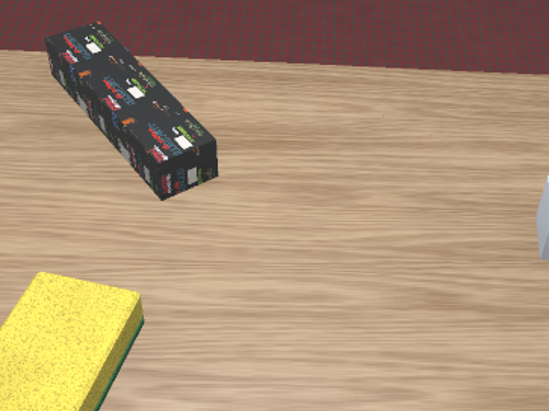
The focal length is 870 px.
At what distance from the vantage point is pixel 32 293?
0.540 metres

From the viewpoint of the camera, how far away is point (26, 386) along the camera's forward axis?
1.620 ft

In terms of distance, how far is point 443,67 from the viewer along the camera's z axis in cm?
224.5

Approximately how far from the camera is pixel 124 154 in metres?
0.664

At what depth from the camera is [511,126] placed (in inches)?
27.53

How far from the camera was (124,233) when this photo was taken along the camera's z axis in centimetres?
61.4

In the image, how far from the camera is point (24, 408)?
48.4cm

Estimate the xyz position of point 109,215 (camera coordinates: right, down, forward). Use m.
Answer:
(-0.113, 0.006, 0.627)

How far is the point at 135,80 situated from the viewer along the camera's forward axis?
2.219 feet

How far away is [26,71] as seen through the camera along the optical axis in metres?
0.746
